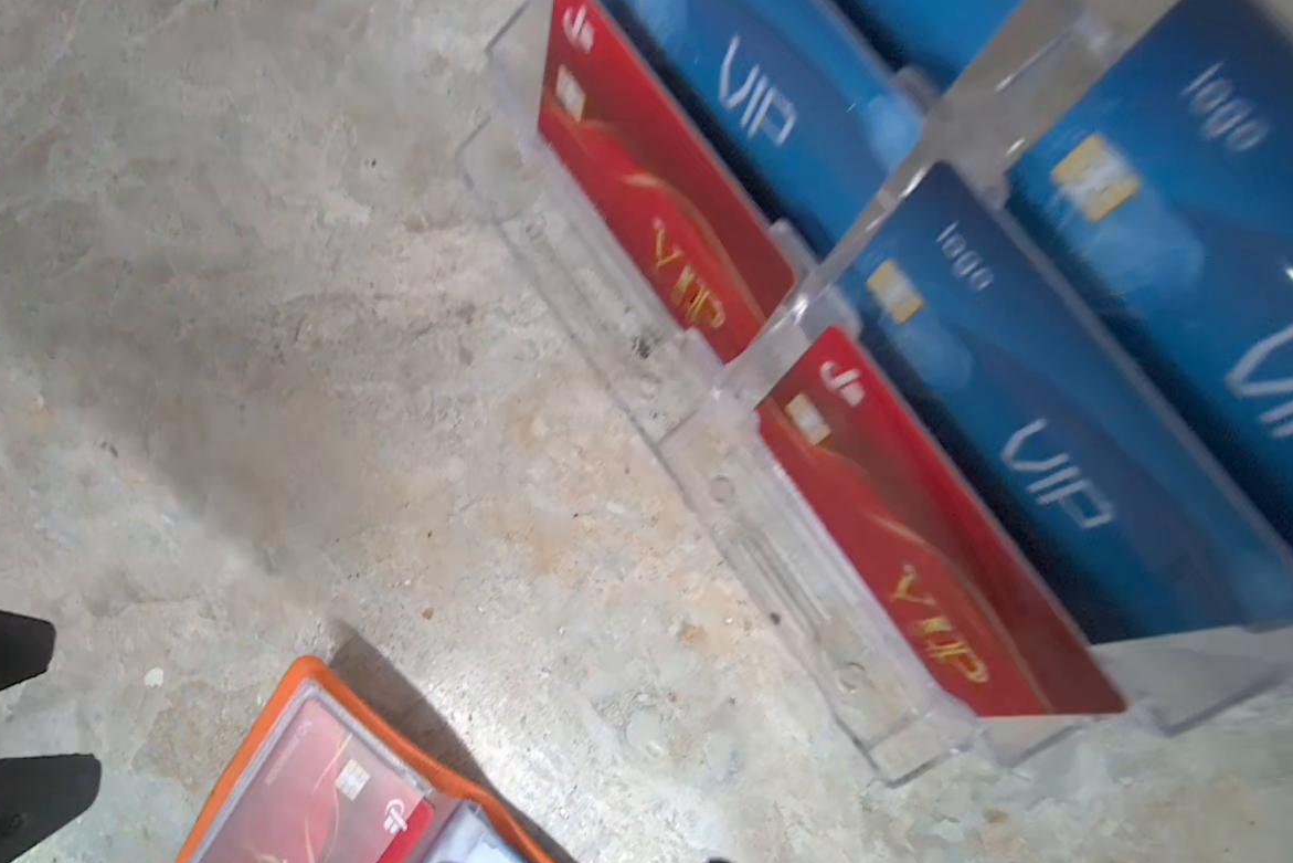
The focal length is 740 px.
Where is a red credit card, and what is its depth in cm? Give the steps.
Position in the image: (689, 227)
Edges: (548, 43), (761, 322)
Size in the image = sqrt((761 - 548)**2 + (322 - 43)**2) = 351 px
Actual size ~ 8.4 cm
Depth = focal length * actual size / size in the image = 740 * 8.4 / 351 = 17.7 cm
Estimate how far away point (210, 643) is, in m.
0.278
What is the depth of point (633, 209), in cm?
18.9
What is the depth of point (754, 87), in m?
0.150
